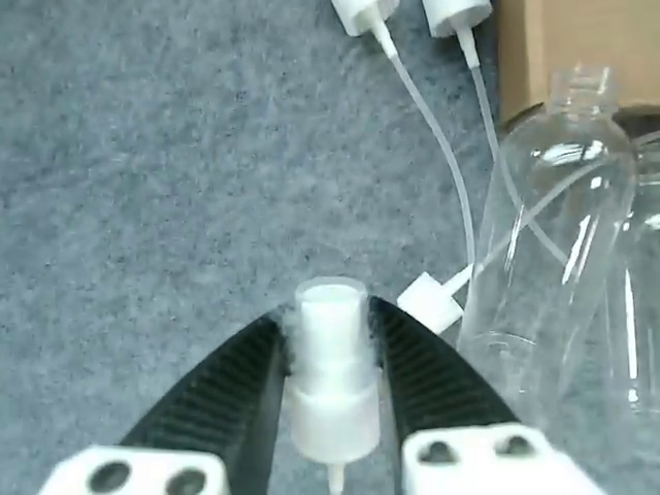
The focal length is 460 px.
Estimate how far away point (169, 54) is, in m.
0.200
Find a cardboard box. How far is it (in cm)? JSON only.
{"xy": [547, 35], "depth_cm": 14.4}
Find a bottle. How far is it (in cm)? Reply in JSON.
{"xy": [512, 298], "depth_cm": 19.3}
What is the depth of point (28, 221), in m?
0.217
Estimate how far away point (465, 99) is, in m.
0.187
